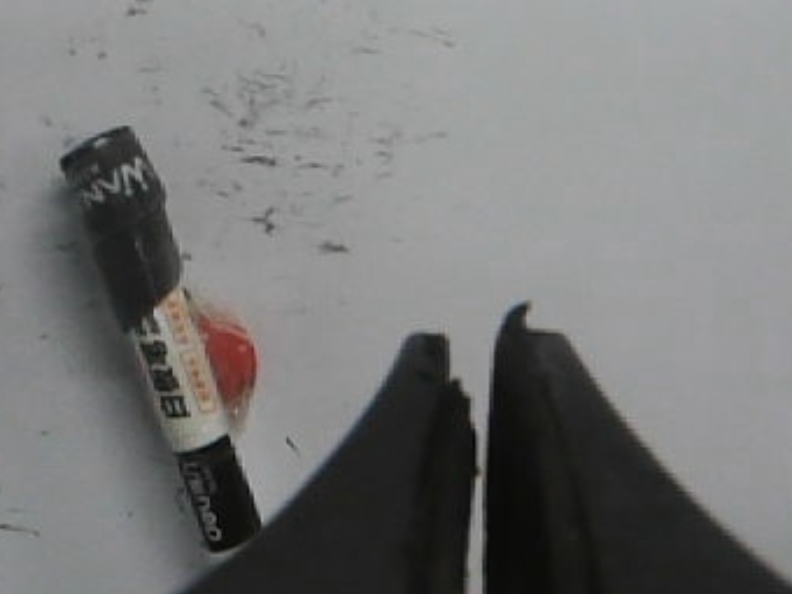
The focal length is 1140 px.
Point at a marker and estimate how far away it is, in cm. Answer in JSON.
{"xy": [108, 171], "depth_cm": 27.1}
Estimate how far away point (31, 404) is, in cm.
30.2
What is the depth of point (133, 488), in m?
0.308
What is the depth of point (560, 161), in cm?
31.1
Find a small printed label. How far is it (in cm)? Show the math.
Position in the image: (171, 345)
Edges: (156, 308), (202, 445)
Apparent span = √((202 − 156)² + (445 − 308)²) = 145 px
Actual span ≈ 3.6 cm
Depth = focal length × actual span ÷ apparent span = 1140 × 3.6 ÷ 145 = 28.3 cm
